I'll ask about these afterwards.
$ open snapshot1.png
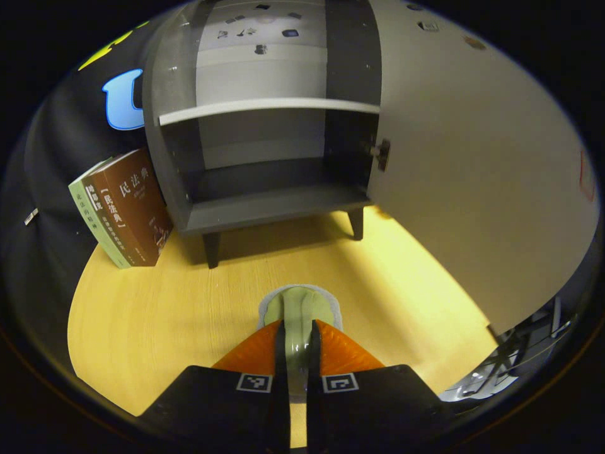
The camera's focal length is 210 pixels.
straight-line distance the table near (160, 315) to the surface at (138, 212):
25.1 cm
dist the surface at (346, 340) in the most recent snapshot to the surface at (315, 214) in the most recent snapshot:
26.2 cm
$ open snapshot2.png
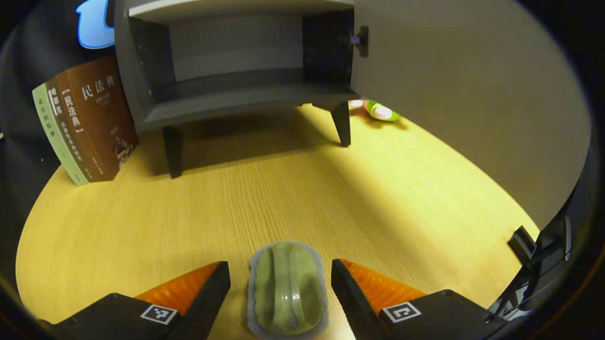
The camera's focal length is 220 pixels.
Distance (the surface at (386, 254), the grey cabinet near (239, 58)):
57.2 cm
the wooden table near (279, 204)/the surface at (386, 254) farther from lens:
The wooden table near (279, 204)
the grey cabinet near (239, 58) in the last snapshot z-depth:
46.7 cm
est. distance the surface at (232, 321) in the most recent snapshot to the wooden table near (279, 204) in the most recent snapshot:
18.4 cm
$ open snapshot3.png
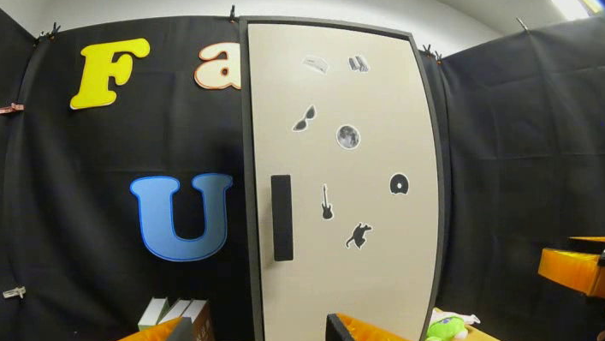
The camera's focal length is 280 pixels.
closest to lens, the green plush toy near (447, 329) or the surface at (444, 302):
The green plush toy near (447, 329)
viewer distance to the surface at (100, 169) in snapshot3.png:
71.2 cm
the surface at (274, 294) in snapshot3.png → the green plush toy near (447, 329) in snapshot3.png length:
64.3 cm
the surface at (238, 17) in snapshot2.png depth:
38.9 cm
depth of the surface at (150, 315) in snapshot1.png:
26.6 cm
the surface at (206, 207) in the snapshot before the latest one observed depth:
27.3 cm
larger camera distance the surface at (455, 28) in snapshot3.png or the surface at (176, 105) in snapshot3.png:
The surface at (455, 28) in snapshot3.png
